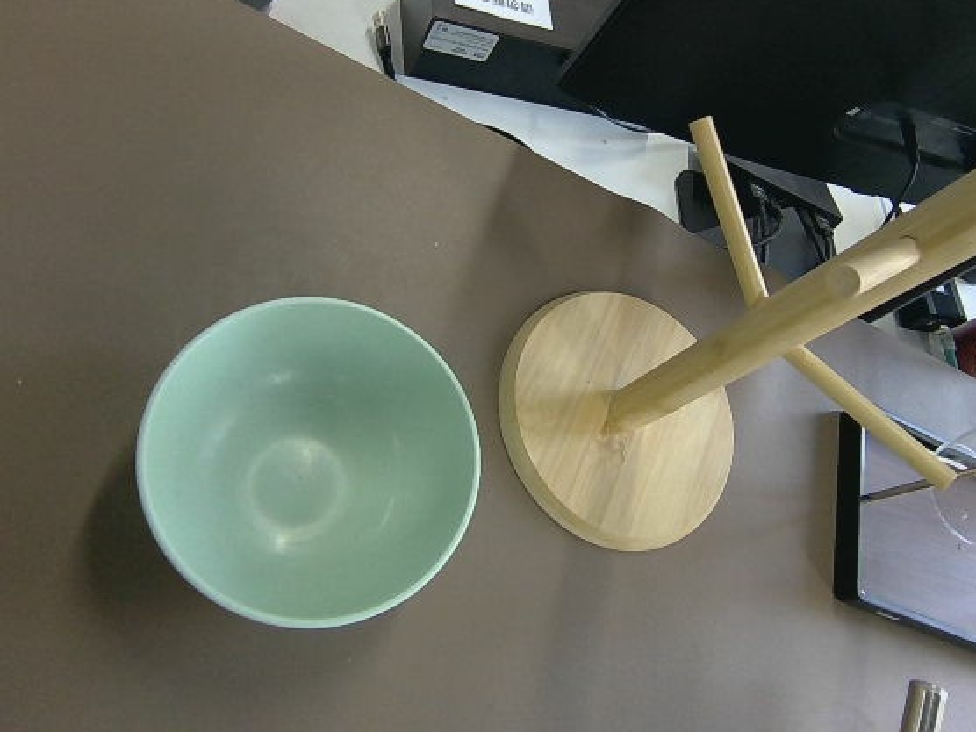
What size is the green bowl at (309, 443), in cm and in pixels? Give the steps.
Actual size ≈ 13.2 cm
Edge pixels: (137, 463), (478, 463)
Apparent size = 478 - 137 = 341 px
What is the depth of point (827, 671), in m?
0.46
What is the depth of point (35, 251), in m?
0.36
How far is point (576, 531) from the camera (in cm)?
42.3
